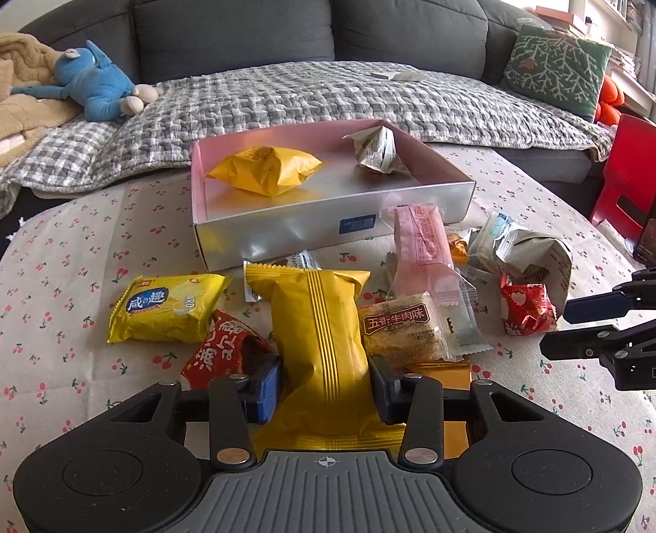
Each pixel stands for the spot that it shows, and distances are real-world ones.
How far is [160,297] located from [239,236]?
2.82 inches

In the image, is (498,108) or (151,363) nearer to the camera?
(151,363)

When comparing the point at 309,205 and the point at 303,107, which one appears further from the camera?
the point at 303,107

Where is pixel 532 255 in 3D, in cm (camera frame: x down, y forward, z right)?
(-1.0, 20.3, 15.1)

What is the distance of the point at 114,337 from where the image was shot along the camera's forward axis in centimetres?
17.6

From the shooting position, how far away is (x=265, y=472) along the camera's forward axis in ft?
0.175

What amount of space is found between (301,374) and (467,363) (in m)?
0.106

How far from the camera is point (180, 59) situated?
643mm

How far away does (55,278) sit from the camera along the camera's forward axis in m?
0.229

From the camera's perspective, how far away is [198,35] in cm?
62.9

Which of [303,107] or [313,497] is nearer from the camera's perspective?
[313,497]

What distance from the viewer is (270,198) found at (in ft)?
1.041

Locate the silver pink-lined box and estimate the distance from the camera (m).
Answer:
[284,237], 0.240 m

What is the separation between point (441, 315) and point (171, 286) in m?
0.177

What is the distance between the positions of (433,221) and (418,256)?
42 millimetres

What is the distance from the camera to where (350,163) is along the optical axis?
1.249ft

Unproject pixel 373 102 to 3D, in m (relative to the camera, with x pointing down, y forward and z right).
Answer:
(-0.247, 0.434, 0.067)

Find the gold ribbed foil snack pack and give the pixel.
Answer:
(316, 331)

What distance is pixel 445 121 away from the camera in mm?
453
